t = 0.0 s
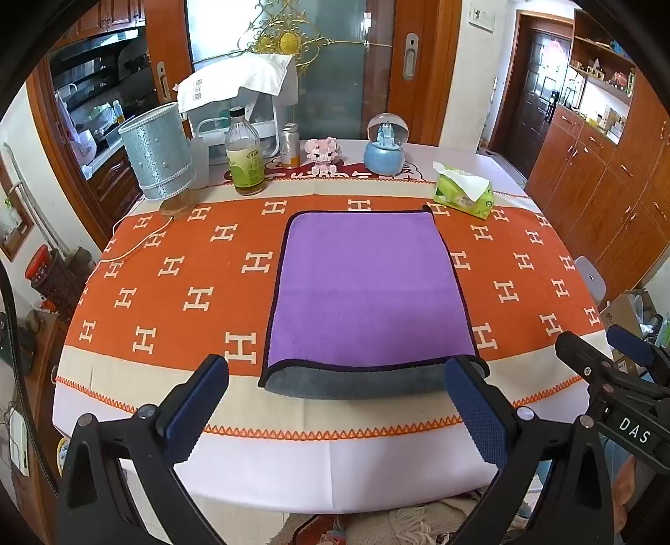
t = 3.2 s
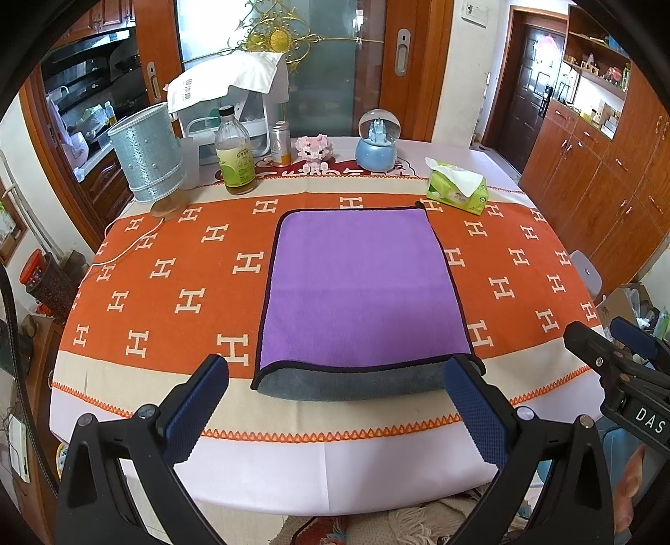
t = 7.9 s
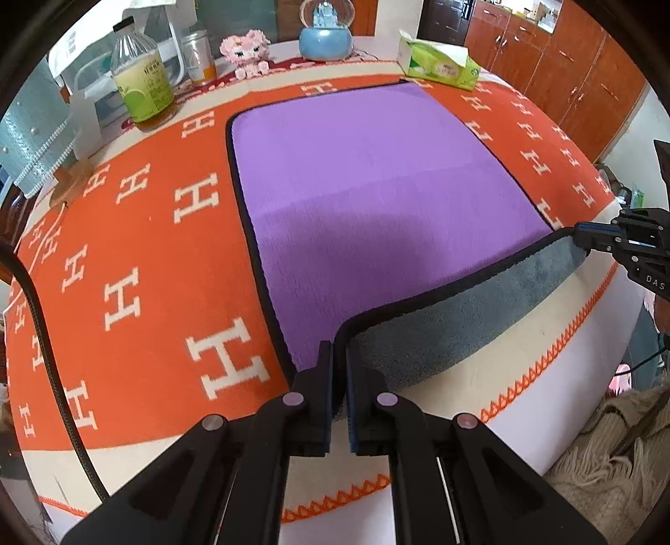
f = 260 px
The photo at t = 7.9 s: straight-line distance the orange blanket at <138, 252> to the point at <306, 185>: 16.3 cm
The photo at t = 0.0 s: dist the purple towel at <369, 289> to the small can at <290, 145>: 41.7 cm
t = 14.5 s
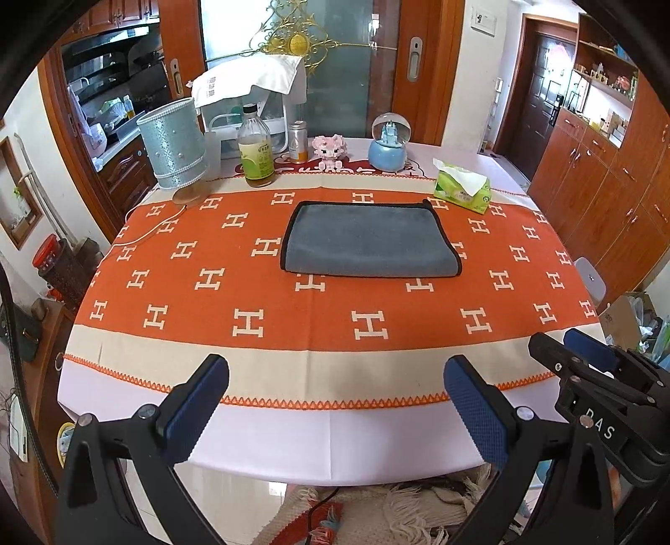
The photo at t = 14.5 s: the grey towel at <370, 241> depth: 44.1 cm
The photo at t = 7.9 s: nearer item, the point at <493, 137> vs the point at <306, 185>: the point at <306, 185>
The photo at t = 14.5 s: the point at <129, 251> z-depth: 44.7 cm
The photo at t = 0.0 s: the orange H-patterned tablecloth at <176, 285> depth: 38.6 cm
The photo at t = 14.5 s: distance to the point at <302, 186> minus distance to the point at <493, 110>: -149.6 cm
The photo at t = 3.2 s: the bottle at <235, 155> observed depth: 44.0 cm
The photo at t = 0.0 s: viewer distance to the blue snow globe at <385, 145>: 53.6 cm
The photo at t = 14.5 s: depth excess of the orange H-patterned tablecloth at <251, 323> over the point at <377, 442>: 9.4 cm
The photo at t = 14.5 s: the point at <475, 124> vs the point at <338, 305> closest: the point at <338, 305>
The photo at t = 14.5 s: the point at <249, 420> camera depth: 27.7 cm
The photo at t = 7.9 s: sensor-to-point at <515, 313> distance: 15.3 cm
